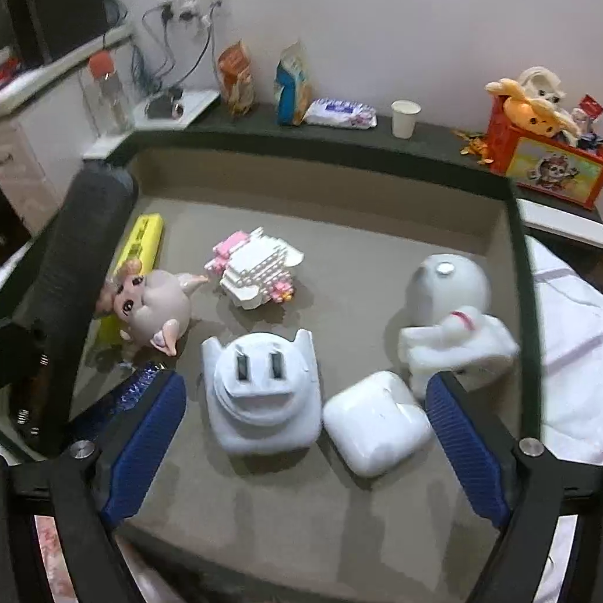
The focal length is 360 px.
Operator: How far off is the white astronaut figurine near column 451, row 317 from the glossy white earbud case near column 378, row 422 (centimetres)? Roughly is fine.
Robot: ~5 centimetres.
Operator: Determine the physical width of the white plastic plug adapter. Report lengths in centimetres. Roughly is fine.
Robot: ~5 centimetres.
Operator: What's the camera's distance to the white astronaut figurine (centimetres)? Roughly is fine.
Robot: ~14 centimetres.
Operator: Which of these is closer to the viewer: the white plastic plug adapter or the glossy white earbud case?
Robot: The white plastic plug adapter.
